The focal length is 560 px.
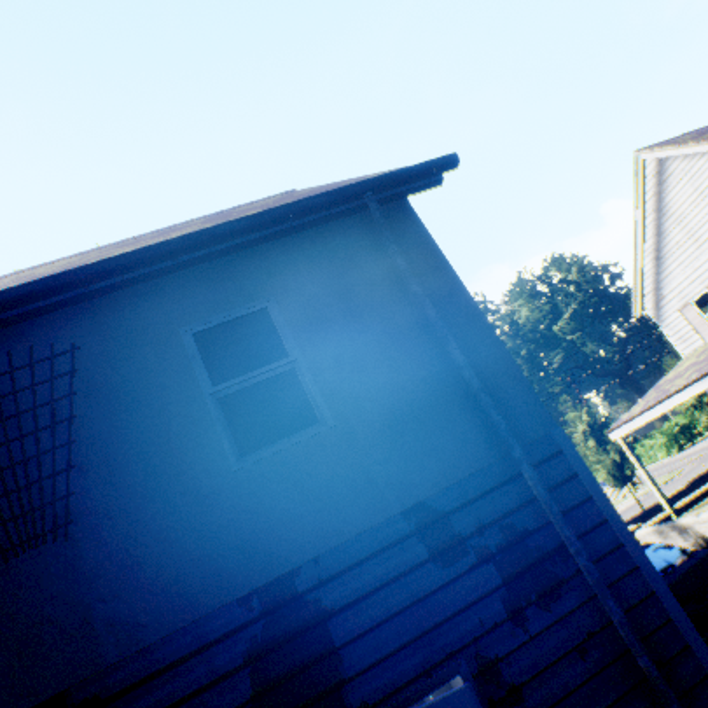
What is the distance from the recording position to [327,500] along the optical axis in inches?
208

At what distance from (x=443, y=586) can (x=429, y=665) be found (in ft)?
1.96

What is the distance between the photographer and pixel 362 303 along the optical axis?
20.3 ft

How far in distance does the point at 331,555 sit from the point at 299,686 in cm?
97

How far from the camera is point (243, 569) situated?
4.97 m

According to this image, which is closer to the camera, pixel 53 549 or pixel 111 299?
pixel 53 549

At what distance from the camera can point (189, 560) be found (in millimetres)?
4955

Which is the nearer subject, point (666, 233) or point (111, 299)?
point (111, 299)

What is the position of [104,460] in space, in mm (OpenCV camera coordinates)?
(-2260, 940, 5203)

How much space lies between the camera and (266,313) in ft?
45.8

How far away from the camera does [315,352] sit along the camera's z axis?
19.3ft

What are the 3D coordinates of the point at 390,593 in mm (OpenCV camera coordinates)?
(314, 2031, 5025)

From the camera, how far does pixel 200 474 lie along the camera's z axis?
17.2ft

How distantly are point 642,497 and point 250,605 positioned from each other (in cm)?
4655

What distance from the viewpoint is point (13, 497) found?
500cm

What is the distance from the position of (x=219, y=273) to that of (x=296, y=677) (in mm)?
3862

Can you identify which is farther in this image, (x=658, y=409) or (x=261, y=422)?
(x=658, y=409)

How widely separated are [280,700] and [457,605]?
1599mm

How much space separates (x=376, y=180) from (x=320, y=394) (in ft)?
8.49

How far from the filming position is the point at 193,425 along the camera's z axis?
5.42 m

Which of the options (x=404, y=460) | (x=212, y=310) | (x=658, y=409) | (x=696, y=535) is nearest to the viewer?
(x=404, y=460)

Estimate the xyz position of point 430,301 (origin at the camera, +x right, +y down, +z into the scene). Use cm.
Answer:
(87, -61, 628)

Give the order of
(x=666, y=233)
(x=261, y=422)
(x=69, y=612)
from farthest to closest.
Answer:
(x=666, y=233), (x=261, y=422), (x=69, y=612)
